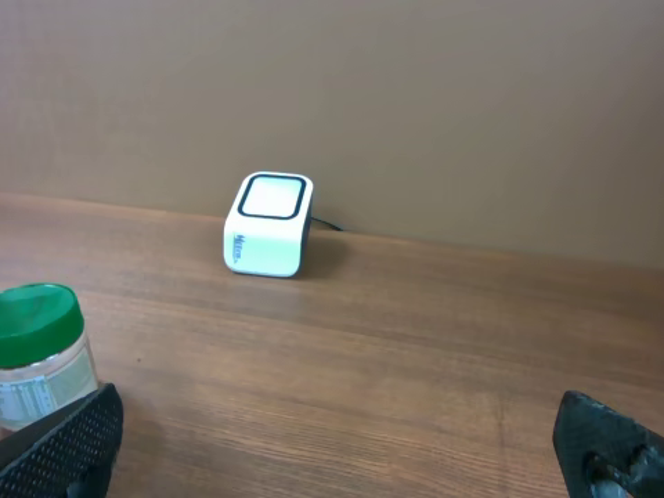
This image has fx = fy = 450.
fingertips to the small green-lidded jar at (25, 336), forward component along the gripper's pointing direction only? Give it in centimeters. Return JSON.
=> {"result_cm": 14.6}
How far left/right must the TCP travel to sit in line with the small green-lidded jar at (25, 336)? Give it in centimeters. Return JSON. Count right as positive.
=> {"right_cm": -18.8}
